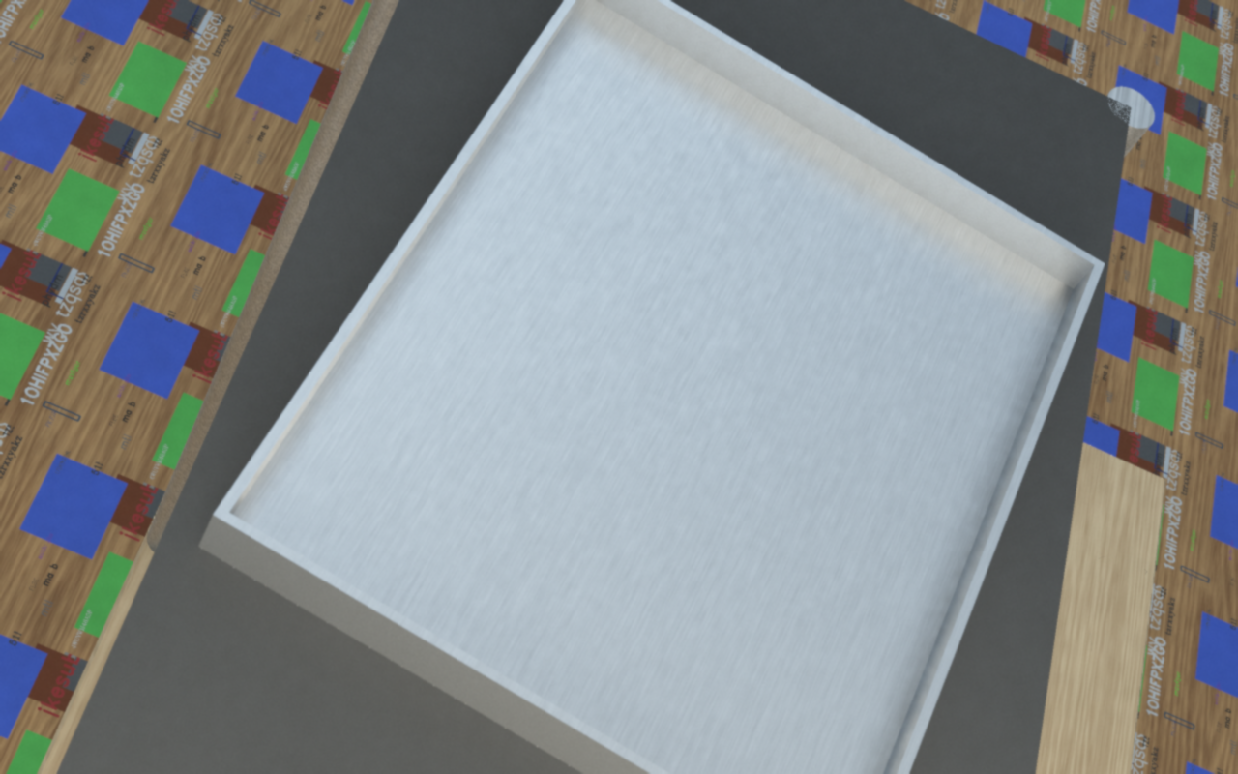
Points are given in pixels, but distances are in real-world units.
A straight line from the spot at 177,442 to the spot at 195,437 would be 110.5 centimeters long.
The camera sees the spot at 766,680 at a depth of 78.2 centimeters.
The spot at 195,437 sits 132.0 centimeters from the camera.
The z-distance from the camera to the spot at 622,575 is 78.5 centimeters.
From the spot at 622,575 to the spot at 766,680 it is 5.7 centimeters.
